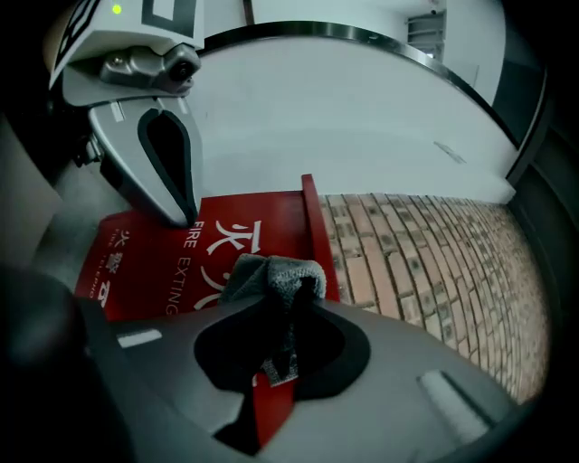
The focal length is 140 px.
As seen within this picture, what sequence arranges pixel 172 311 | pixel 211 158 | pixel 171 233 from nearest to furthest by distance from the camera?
pixel 172 311
pixel 171 233
pixel 211 158

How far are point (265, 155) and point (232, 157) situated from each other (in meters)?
0.102

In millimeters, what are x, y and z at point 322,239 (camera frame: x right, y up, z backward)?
(33, -12, -127)

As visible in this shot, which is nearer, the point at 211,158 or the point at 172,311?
the point at 172,311

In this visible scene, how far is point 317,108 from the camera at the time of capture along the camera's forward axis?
1.208 ft

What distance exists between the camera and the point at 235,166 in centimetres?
39.6

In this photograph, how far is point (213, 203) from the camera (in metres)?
0.186

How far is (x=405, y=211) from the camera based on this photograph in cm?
39.9

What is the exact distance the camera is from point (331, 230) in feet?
1.251

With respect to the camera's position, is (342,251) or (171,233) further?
(342,251)

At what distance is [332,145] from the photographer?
1.247 ft

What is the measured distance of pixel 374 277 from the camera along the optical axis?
290 mm

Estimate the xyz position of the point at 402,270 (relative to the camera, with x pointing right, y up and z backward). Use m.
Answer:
(0.298, -0.115, -0.287)

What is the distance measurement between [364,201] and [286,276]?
1.481 ft

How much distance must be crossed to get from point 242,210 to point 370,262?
32.5cm

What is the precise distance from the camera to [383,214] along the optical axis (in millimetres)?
398

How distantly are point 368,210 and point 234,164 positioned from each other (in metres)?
0.457

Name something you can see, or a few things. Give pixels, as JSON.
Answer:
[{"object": "fire extinguisher box", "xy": [144, 258]}, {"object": "cloth", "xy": [271, 271]}]
